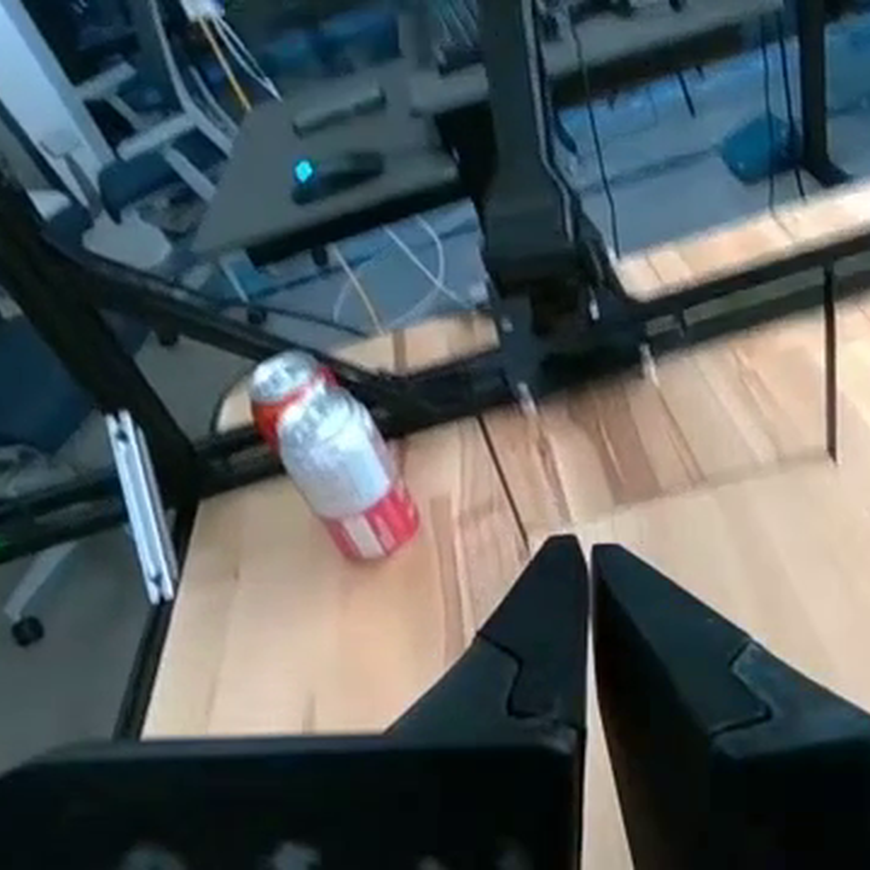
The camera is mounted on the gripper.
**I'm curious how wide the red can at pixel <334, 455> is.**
It measures about 6.4cm.

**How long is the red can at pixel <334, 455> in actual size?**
around 12.5cm

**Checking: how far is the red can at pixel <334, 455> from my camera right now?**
I'd estimate 51.8cm.

